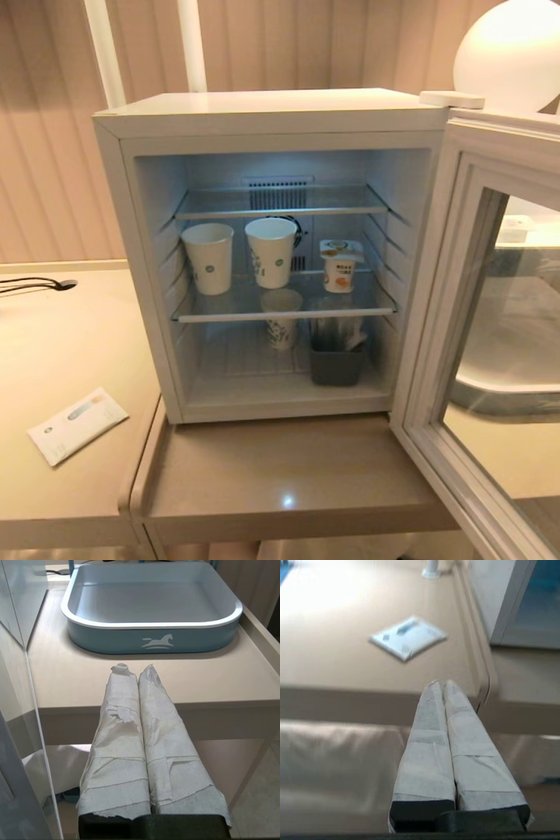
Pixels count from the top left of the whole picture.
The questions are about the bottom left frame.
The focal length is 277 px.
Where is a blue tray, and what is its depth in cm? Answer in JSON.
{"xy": [152, 609], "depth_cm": 63.8}
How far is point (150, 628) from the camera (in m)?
0.469
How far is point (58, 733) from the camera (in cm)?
45.6
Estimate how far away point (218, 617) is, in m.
0.581
